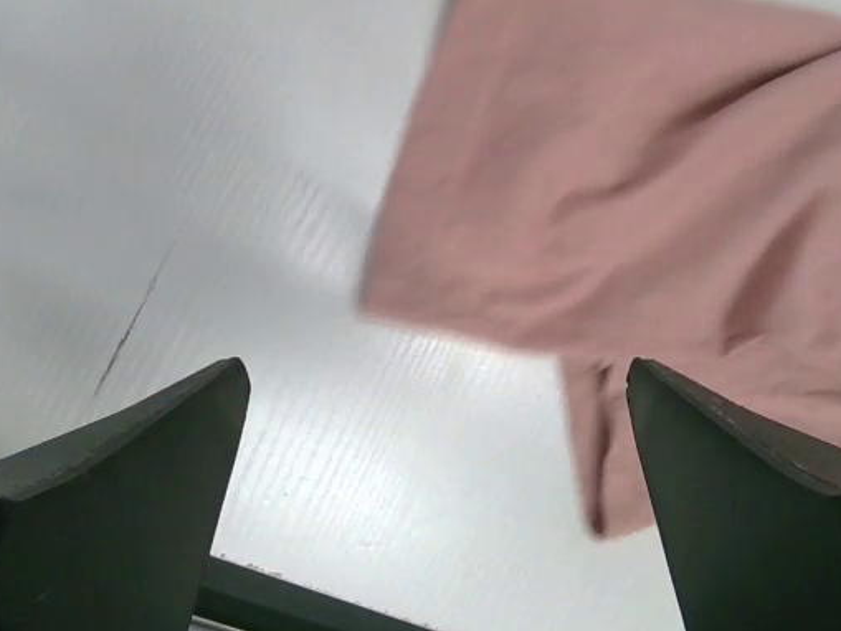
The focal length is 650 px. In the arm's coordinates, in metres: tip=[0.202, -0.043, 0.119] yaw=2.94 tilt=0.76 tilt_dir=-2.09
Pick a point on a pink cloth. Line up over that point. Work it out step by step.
Pink cloth: at (707, 182)
Spot straight below the gripper: (349, 297)
Gap right in the image ≈ 0.158 m
Gap up in the image ≈ 0.046 m
Image right, in the arm's axes = (cos(yaw), sin(yaw)) = (cos(2.94), sin(2.94)) = (-0.980, 0.200)
Image up, in the arm's axes = (-sin(yaw), cos(yaw)) = (-0.200, -0.980)
Move = gap right * image right + gap up * image up = 0.158 * (-0.980, 0.200) + 0.046 * (-0.200, -0.980) = (-0.164, -0.013) m
Goal = tip + move = (0.202, -0.043) + (-0.164, -0.013) = (0.038, -0.056) m
Length of the move = sqrt((-0.164)^2 + (-0.013)^2) = 0.165 m
Already lined up (within 0.02 m)? 0.165 >= 0.02, so no
